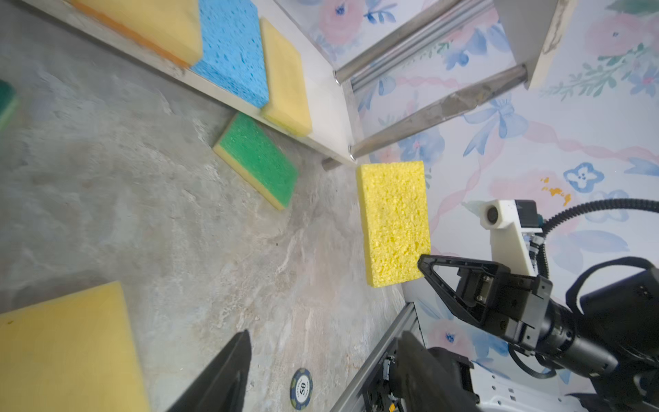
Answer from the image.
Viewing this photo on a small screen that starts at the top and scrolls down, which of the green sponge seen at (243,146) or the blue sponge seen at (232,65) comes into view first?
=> the blue sponge
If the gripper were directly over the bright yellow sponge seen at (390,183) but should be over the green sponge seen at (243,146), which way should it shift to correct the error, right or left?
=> left
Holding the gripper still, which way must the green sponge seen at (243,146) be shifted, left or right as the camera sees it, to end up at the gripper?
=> right
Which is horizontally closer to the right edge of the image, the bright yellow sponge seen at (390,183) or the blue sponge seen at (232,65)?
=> the bright yellow sponge
